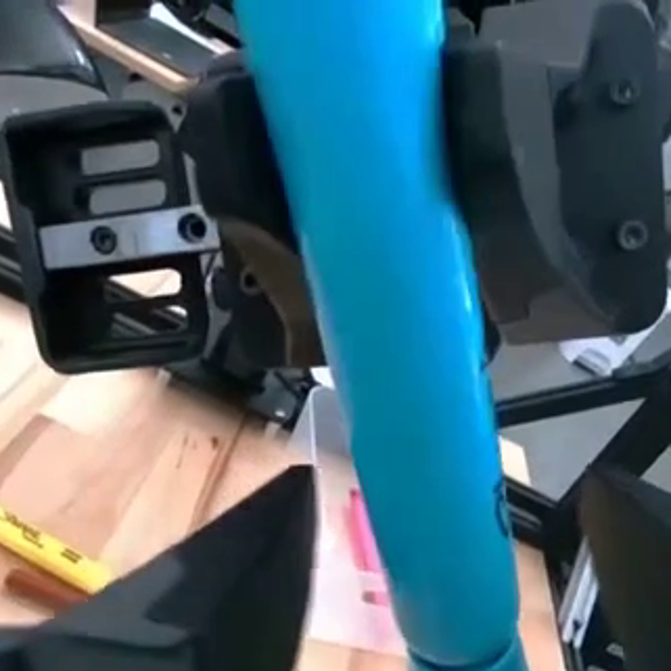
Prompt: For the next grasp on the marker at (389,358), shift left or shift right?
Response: left

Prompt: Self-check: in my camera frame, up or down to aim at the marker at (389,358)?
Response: up

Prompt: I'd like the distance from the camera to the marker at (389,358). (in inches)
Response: 3.3 in

